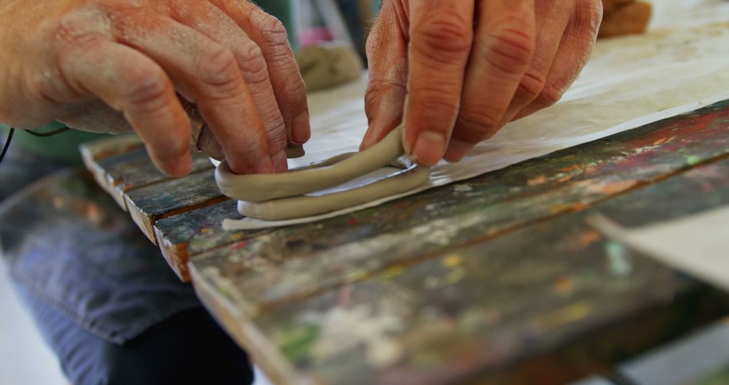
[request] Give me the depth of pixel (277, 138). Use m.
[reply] Roughly 0.36m.
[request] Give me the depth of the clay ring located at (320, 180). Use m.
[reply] Roughly 0.33m.
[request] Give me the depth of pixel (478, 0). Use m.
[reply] Roughly 0.33m.
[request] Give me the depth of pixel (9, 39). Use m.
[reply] Roughly 0.34m.
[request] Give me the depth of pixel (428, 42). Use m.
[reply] Roughly 0.32m.
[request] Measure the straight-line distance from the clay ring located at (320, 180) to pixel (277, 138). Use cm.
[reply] Looks like 4cm.
